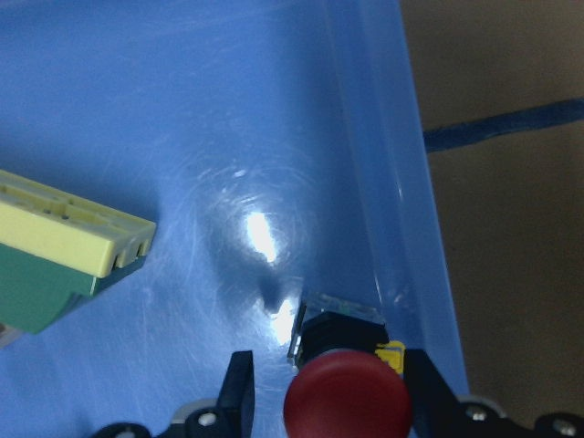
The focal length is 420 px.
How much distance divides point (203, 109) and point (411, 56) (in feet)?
0.309

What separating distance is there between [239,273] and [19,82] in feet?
0.434

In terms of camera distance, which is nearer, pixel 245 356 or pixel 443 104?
pixel 245 356

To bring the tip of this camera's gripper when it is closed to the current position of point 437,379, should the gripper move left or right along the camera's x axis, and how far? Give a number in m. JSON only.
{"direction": "right", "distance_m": 0.032}

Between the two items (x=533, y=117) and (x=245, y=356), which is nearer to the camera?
(x=245, y=356)

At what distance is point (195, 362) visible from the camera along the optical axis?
0.661ft

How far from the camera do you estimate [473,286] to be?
195 millimetres

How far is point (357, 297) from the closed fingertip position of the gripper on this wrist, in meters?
0.045

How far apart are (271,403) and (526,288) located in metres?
0.130

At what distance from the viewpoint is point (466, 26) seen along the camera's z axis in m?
0.183

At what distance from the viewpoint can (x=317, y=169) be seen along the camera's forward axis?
19.0 centimetres

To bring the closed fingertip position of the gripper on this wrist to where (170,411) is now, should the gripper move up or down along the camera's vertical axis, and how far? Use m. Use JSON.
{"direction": "down", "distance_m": 0.034}

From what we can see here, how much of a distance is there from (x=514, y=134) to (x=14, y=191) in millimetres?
218

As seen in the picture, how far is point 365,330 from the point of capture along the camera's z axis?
16.4 cm

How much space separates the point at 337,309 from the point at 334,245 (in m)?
0.030

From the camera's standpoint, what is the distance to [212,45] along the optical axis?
18.7 centimetres

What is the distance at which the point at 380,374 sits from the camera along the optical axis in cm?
12.1

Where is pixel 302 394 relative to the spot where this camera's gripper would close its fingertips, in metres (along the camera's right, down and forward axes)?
(-0.010, -0.007, -0.038)

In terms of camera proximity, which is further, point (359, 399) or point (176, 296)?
point (176, 296)

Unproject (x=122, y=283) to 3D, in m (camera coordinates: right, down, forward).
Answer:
(-0.081, 0.029, 0.199)

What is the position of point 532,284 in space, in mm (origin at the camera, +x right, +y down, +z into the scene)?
(109, 29, 194)

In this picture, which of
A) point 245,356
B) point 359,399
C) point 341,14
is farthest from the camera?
point 341,14

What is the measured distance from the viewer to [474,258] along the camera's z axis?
193 millimetres

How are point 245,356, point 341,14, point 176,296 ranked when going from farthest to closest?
point 176,296 → point 341,14 → point 245,356

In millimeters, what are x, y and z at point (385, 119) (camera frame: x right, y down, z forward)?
(35, -39, 161)

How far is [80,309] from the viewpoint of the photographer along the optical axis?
0.201 meters

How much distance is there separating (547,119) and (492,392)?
0.128m
